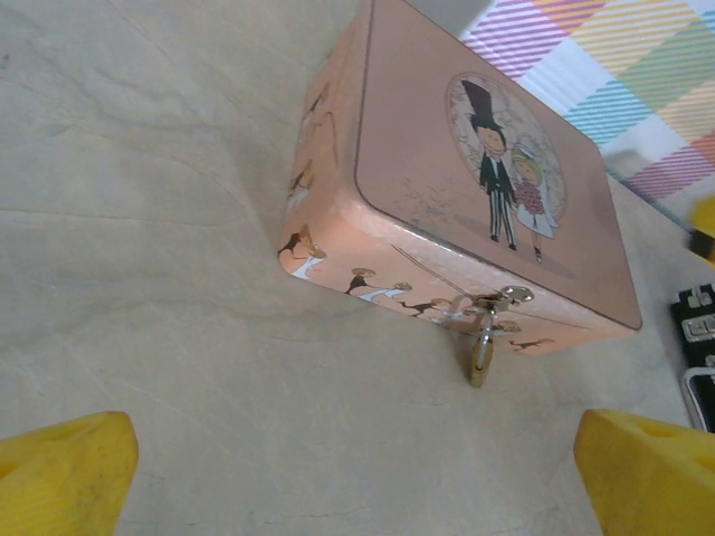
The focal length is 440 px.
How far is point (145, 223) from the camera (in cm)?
22.6
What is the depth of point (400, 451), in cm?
26.0
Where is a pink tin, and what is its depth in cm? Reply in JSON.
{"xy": [469, 201], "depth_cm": 24.3}
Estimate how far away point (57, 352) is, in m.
0.186
